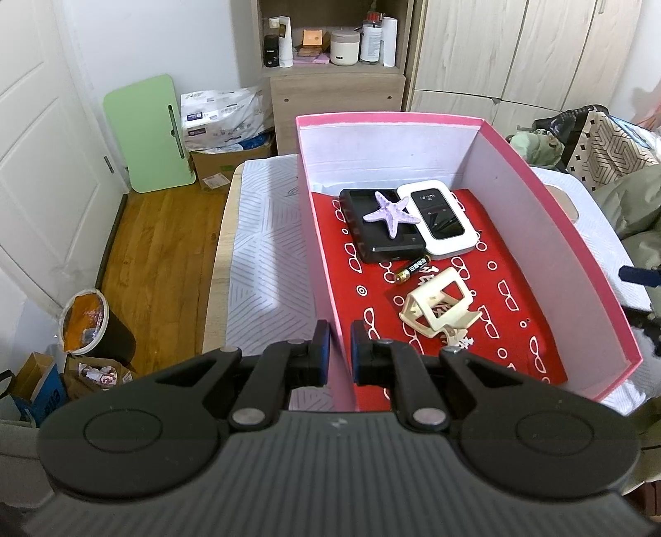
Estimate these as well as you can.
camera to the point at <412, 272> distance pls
~27.2 centimeters

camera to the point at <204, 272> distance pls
~110.5 centimeters

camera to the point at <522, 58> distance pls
~82.4 centimeters

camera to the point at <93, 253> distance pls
~102.4 centimeters

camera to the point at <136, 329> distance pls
~95.6 centimeters

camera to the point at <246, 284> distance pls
~29.0 centimeters

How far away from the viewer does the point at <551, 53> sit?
~78.8 centimeters

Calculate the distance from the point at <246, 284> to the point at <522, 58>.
~121.4 centimeters

